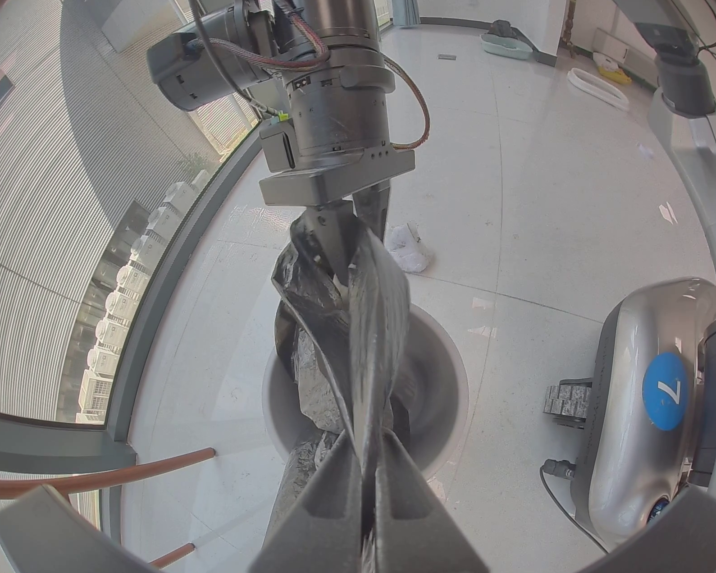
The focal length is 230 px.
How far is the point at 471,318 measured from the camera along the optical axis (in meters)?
0.491

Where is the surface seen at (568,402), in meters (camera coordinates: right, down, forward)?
(0.343, 0.180, 0.268)

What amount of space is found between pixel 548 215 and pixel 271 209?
2.890ft

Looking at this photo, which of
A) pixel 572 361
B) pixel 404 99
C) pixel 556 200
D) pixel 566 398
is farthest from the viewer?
pixel 404 99

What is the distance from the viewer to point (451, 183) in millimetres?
669

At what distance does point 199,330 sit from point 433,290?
0.674 metres

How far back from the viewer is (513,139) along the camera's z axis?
27.38 inches

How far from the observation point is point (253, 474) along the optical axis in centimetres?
41.6

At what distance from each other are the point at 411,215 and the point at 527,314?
398 millimetres

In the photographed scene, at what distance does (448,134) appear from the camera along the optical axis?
76.5 cm

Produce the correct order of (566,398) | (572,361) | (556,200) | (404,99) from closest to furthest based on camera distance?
1. (566,398)
2. (572,361)
3. (556,200)
4. (404,99)

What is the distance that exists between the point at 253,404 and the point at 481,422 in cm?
51.9

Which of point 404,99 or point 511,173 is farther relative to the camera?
point 404,99

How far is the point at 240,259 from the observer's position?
703 millimetres

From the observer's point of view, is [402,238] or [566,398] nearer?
[566,398]

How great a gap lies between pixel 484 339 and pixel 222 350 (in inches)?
26.00

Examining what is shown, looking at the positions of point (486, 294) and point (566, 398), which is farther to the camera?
point (486, 294)

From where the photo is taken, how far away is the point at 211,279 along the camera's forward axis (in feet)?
2.290

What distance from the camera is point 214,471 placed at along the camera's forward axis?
1.404 ft

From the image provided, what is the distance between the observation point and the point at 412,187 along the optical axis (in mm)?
686

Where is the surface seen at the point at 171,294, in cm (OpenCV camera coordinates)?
(-66.5, 1.3, 70.1)

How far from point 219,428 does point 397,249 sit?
62.5 cm

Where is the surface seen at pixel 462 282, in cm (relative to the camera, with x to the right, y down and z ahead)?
(24.8, -1.1, 53.2)
